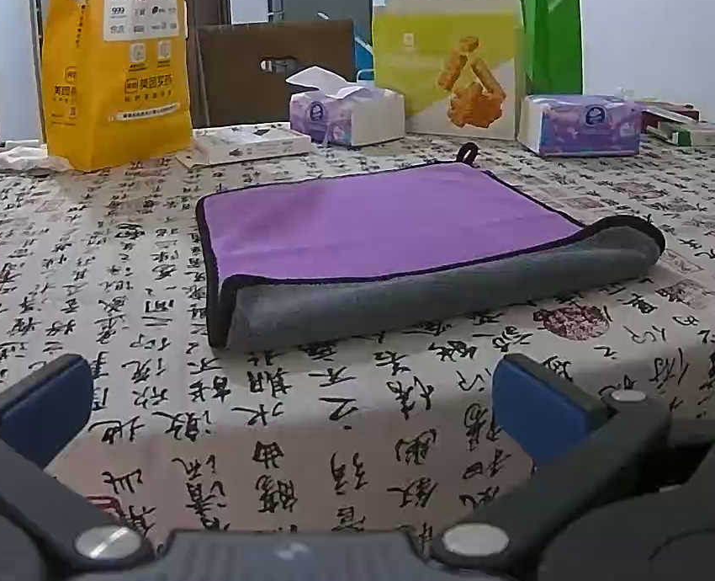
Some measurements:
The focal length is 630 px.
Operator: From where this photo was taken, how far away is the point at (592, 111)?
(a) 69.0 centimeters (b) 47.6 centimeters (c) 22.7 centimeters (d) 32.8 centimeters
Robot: a
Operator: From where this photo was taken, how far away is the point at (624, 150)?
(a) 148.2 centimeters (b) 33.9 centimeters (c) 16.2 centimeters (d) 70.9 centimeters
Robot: d
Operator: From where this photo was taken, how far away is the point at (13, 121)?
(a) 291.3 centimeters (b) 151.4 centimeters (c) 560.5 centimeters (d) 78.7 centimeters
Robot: a
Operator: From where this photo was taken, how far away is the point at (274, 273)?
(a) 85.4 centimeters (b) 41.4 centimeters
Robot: b
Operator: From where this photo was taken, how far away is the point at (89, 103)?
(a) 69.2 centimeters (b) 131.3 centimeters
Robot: a
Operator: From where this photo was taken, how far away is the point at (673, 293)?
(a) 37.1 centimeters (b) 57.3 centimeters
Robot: a
